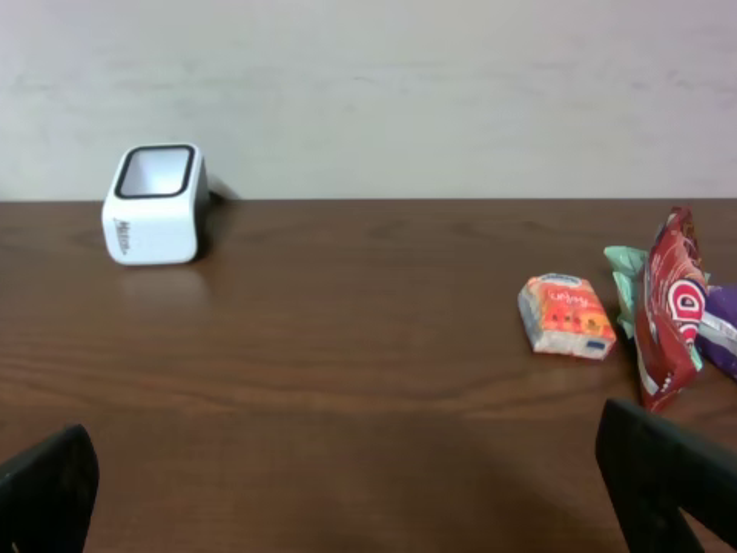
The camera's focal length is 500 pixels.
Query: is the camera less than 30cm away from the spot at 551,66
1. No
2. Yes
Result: 1
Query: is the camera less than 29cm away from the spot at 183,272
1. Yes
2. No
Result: 2
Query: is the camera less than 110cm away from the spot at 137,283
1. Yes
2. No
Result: 1
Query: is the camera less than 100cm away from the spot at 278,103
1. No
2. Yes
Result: 2
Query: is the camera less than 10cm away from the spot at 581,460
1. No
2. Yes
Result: 1
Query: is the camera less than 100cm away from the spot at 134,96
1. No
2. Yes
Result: 2
